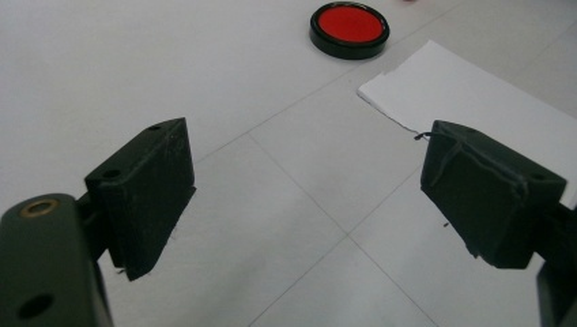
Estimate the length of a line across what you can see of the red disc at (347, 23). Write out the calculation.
Physical span ≈ 5.6 cm
Opposite edges: (319, 23), (381, 23)
Span in pixels = 381 - 319 = 62 px
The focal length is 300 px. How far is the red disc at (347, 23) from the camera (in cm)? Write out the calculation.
Distance from the camera = focal length × physical span / span in pixels = 300 × 5.6 / 62 = 27.1 cm
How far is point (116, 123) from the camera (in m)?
0.197
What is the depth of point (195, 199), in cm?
17.0
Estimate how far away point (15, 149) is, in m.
0.181
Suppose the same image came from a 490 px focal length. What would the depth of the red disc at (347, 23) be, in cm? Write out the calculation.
Distance from the camera = focal length × physical span / span in pixels = 490 × 5.6 / 62 = 44.3 cm
